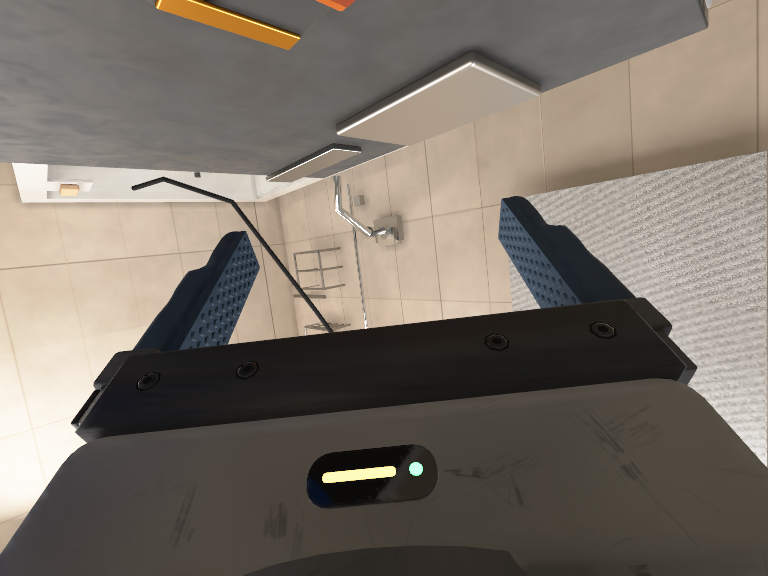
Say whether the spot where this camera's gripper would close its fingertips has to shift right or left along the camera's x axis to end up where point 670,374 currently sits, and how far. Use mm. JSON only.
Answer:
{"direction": "right", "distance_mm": 54}

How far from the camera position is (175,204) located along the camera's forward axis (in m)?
2.509

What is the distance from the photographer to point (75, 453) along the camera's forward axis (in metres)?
0.062

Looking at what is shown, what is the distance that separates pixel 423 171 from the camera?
1.908 m

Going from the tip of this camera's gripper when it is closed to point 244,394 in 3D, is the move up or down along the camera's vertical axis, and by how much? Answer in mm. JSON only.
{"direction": "down", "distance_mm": 44}

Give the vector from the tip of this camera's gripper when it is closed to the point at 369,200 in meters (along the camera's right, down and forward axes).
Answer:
(-0.086, -0.519, 2.080)

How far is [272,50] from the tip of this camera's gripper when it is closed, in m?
0.209

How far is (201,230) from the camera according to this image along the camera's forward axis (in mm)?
2624

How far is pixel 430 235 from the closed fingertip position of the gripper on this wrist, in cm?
181.9

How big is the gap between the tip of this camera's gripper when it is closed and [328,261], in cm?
254.2

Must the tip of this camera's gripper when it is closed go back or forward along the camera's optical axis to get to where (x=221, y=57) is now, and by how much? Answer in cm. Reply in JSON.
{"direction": "forward", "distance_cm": 11.4}

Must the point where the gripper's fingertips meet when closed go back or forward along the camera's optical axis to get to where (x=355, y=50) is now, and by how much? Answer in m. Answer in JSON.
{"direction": "forward", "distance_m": 0.126}

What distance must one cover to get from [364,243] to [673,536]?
2327 mm

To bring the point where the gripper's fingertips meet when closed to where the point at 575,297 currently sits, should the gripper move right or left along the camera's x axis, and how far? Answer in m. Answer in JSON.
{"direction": "right", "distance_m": 0.057}

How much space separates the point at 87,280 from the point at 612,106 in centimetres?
281.7

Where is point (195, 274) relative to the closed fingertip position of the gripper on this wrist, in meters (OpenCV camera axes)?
(-0.064, 0.019, -0.031)

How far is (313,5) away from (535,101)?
1530 mm

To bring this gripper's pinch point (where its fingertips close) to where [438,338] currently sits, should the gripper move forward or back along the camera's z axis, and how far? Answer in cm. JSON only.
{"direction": "back", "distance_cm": 8.8}

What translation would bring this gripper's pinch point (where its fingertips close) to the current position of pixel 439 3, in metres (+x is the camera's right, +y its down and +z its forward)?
(0.041, -0.168, 0.081)

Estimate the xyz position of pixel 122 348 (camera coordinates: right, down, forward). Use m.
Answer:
(-1.668, 0.386, 2.303)
